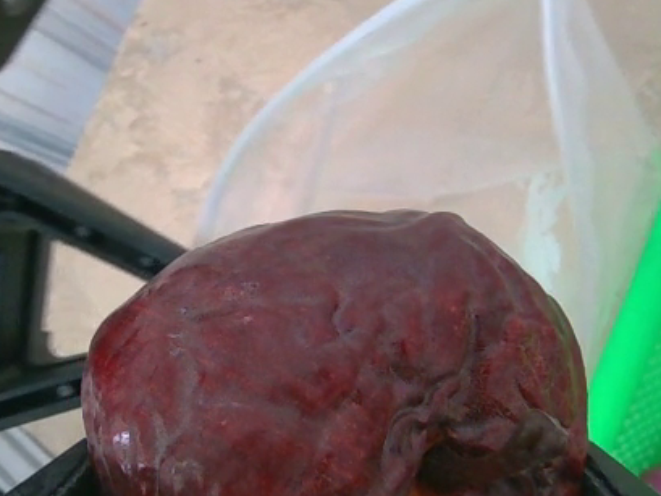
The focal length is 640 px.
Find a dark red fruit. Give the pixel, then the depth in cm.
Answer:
(336, 433), 7.4 cm

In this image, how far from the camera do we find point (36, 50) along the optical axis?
649 mm

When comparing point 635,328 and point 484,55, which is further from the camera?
point 484,55

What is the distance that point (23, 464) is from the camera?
57.6 centimetres

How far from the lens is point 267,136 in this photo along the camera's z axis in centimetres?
51.9

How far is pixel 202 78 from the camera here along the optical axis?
1.872 feet

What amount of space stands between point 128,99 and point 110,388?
58.0cm

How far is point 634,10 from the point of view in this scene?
39.6 centimetres

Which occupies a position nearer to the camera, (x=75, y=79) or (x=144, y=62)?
(x=144, y=62)

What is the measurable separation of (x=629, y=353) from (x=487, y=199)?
16.8cm

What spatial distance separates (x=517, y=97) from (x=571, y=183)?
0.070 m

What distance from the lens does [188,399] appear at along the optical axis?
77mm

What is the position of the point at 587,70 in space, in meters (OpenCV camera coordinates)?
(0.162, -0.112, 0.402)

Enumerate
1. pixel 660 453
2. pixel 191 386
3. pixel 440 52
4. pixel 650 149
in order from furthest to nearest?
1. pixel 440 52
2. pixel 650 149
3. pixel 660 453
4. pixel 191 386

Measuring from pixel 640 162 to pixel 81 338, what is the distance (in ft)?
1.549

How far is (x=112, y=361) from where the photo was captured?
87 mm

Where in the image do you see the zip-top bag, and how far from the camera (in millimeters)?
[458,118], 439 millimeters

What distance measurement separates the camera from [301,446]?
0.240 ft

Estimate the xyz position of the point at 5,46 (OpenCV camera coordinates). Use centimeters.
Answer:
(-7.8, -4.8, 15.2)
